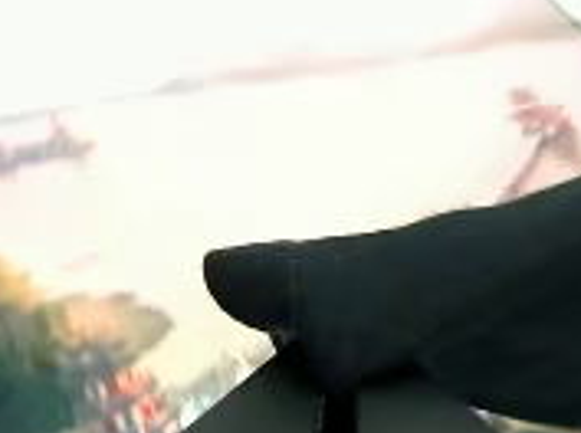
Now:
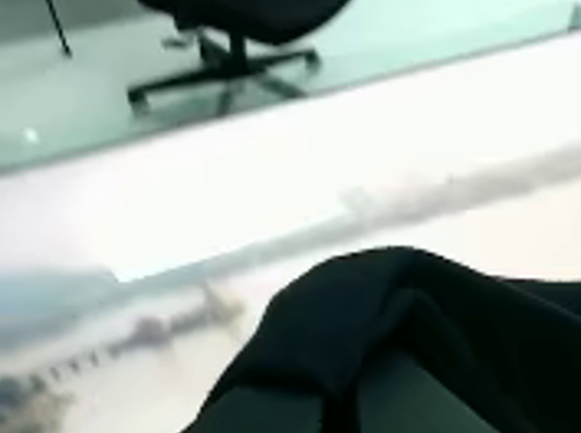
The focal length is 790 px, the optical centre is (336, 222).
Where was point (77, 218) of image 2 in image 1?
out of view
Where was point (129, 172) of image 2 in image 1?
out of view
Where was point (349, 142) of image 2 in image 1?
out of view
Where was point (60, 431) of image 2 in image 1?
out of view
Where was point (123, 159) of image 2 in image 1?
out of view
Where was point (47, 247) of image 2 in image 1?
out of view
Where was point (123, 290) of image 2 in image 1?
out of view
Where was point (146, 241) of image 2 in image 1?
out of view
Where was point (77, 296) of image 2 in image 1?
out of view
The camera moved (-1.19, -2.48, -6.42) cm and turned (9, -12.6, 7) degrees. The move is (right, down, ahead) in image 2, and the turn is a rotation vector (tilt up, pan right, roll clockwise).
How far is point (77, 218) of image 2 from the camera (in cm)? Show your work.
Same point in image 1: out of view, so can't triangulate
Depth ≈ 101.2 cm
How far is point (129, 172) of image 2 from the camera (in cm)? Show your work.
Same point in image 1: out of view, so can't triangulate
Depth ≈ 108.2 cm
